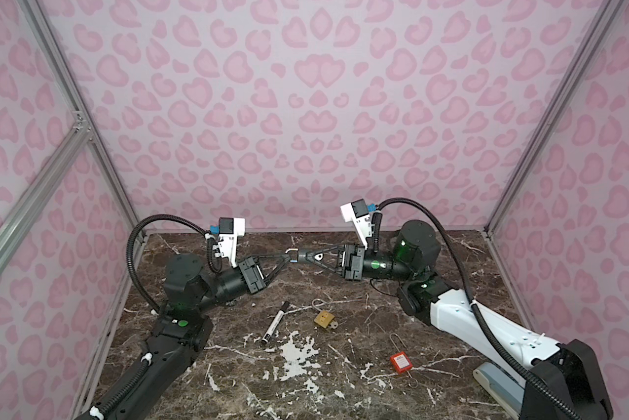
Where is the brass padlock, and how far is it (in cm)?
(324, 318), 100.1 cm
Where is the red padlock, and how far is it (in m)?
(400, 361), 0.919 m
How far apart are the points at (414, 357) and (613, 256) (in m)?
0.487
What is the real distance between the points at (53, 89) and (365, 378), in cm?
100.2
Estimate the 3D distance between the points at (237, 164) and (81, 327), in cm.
61.0
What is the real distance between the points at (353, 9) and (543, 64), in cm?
47.4
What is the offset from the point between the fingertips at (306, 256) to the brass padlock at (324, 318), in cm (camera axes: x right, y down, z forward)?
5.8, 16.4, 30.4
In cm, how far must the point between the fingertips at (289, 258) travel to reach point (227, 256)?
11.7
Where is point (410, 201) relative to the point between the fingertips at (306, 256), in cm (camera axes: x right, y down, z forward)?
20.2, -10.5, 1.7
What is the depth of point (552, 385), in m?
0.439
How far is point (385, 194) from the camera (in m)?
1.170
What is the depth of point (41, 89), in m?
0.812
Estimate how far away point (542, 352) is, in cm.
47.7
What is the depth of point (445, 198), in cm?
117.9
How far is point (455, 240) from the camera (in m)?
1.204
